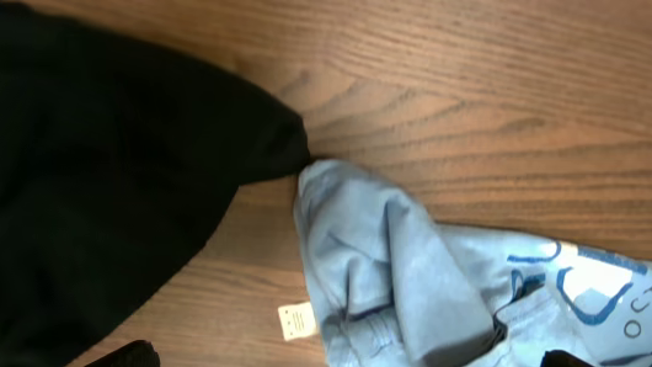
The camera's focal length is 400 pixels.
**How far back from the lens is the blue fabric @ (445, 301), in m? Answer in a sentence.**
The depth of the blue fabric @ (445, 301) is 0.228 metres.

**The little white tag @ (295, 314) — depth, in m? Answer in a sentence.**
From the viewpoint of this photo, the little white tag @ (295, 314) is 0.273 metres away.

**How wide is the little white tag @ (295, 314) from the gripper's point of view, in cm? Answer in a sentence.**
The little white tag @ (295, 314) is approximately 2.3 centimetres in width.

